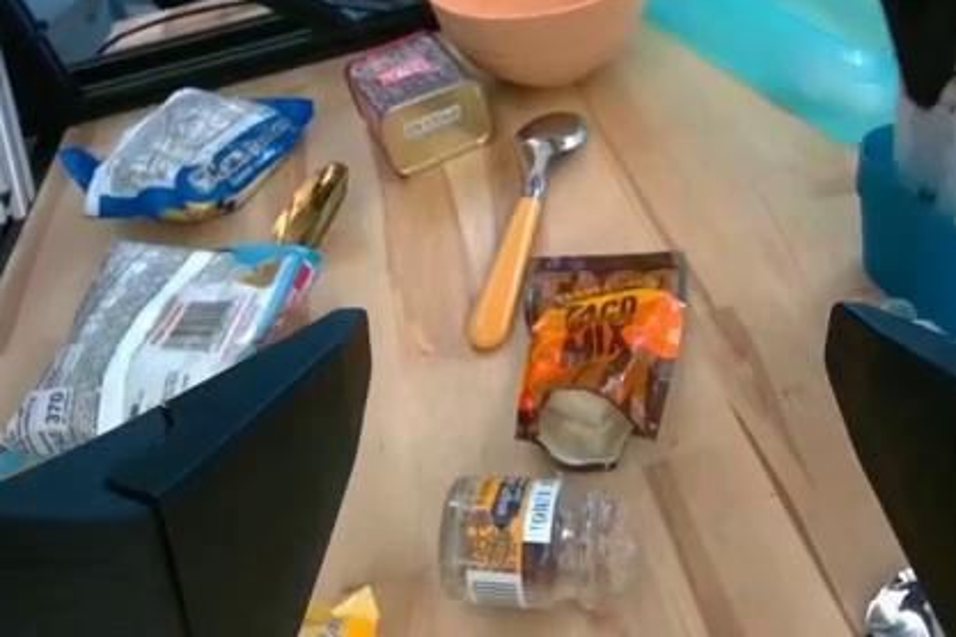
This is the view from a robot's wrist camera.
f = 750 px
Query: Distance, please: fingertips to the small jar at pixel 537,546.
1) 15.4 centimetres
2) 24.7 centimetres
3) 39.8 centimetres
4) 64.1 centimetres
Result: 1) 15.4 centimetres
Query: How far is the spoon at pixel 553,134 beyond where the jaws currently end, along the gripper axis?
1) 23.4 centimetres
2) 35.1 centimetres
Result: 2) 35.1 centimetres
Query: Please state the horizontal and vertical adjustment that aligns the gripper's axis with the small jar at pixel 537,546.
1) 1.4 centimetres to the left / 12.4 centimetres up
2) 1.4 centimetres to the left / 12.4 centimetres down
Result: 2) 1.4 centimetres to the left / 12.4 centimetres down
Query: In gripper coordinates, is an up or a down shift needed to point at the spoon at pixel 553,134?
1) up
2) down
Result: 2) down
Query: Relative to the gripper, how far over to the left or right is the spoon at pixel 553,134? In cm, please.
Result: 0.8 centimetres to the left
